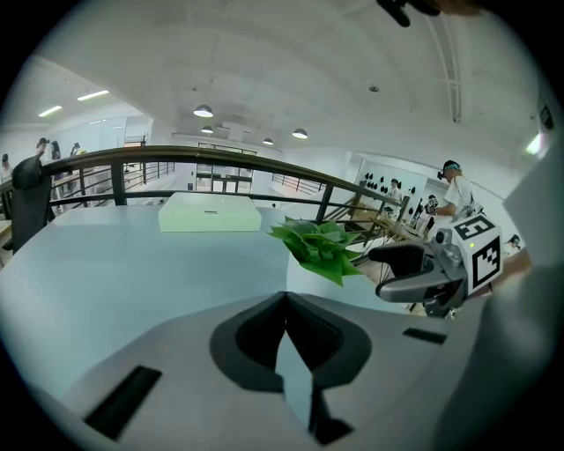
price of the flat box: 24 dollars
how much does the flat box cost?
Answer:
24 dollars
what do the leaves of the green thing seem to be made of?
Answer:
looks like plastic or real leaves, hard to tell
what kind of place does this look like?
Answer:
it looks like a big bright indoor room with white walls and hanging ceiling lamps.
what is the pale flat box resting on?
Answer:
it's resting on the pale table.
How much farther than the dark curved railing @ 176,154 is the spot at 343,130 from the camera (metres)?
Answer:
3.20
